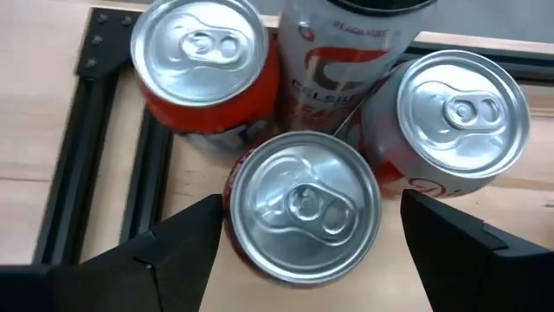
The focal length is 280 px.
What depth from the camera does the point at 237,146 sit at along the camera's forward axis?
0.152 m

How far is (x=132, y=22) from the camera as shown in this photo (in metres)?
0.229

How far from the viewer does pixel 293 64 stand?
0.400 ft

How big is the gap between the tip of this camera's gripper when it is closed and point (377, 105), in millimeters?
58

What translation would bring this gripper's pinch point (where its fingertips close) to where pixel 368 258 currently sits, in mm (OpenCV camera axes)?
(61, 60, 112)

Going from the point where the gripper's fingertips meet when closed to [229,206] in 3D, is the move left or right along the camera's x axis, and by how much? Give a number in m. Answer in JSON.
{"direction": "left", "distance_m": 0.028}

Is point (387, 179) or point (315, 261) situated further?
point (387, 179)

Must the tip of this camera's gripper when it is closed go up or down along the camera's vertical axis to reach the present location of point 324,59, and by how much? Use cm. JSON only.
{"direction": "up", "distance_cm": 5.8}

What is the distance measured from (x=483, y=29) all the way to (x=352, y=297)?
0.893ft

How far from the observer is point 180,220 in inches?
3.17

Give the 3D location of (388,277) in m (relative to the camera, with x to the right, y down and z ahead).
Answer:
(0.086, 0.094, 0.218)

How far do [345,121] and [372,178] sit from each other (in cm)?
6.0

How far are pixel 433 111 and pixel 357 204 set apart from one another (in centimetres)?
5.2

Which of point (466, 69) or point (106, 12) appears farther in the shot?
point (106, 12)

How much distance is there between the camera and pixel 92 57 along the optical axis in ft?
0.725

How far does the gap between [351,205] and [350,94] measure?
0.055m

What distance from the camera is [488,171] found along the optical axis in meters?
0.113

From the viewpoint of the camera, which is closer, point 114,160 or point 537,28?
point 114,160

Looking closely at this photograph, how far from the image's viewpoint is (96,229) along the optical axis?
0.211 m

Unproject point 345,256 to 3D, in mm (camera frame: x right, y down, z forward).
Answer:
(24, 34, 99)

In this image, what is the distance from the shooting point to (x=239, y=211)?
0.324 feet

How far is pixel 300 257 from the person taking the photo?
9.8 cm

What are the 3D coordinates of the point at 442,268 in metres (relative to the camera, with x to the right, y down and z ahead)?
(0.047, 0.031, 0.079)

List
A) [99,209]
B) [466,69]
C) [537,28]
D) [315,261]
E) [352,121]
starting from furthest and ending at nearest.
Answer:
[537,28] > [99,209] > [352,121] > [466,69] > [315,261]

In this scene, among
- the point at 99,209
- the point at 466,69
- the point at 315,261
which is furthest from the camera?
the point at 99,209

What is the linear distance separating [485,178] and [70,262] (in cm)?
25.6

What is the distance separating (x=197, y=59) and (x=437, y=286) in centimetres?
11.5
